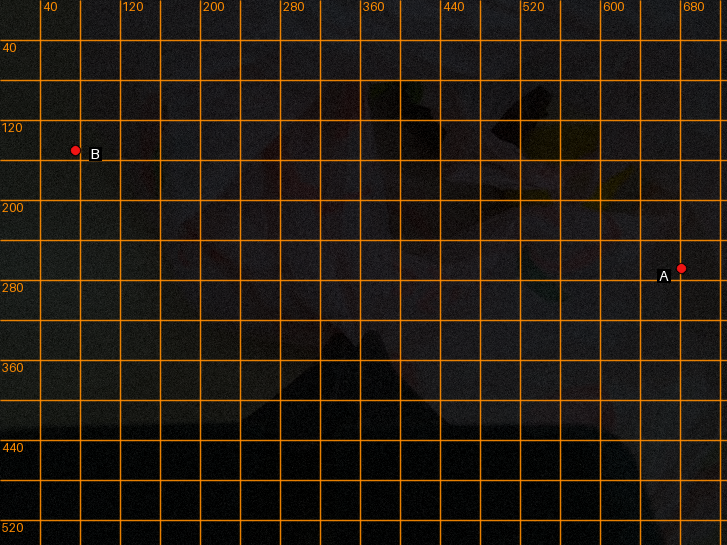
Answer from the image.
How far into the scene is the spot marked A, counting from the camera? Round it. approx. 9 inches
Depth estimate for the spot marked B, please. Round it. approx. 8 inches
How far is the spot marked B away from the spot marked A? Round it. approx. 12 inches
